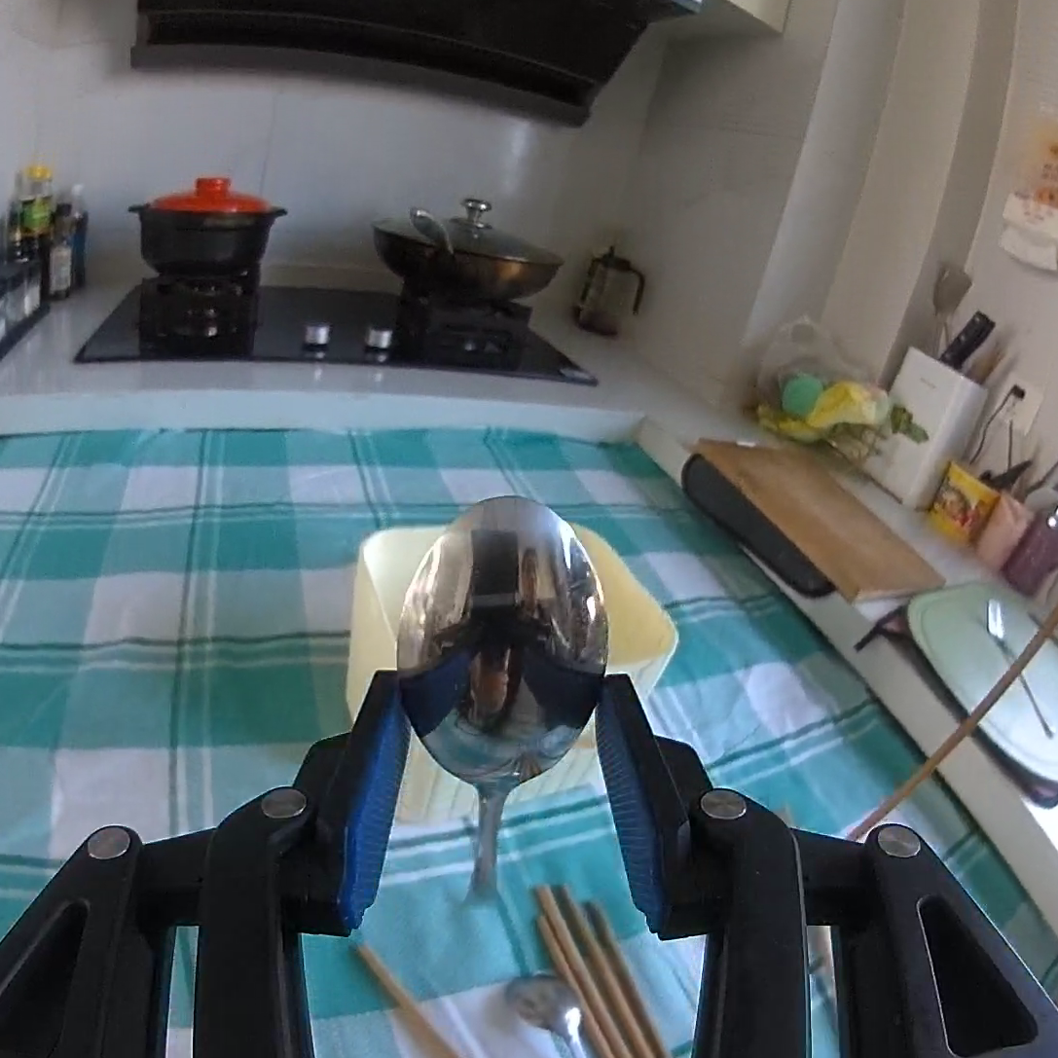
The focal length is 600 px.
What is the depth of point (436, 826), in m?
0.328
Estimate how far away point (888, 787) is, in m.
0.410
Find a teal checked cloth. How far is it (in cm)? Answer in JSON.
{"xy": [116, 594], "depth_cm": 40.6}
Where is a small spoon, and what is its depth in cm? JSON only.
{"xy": [549, 1007], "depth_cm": 24.2}
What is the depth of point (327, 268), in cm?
109.8
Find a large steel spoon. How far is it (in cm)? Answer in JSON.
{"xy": [502, 633], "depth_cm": 10.5}
